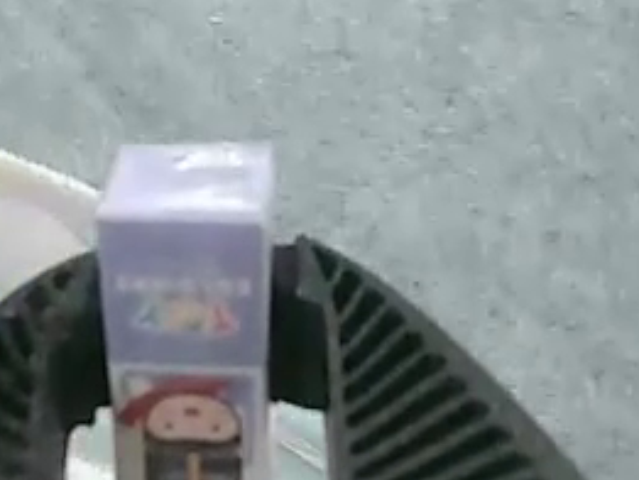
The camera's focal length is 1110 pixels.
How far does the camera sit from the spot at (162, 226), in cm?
About 12 centimeters from the camera.
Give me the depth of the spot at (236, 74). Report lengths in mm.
Around 412 millimeters.
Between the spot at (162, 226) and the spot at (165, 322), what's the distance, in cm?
About 1 centimeter apart.
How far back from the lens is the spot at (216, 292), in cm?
Its depth is about 12 centimeters.
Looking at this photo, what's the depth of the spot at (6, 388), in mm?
The camera is 110 millimeters from the spot at (6, 388).
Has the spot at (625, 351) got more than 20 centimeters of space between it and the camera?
Yes.
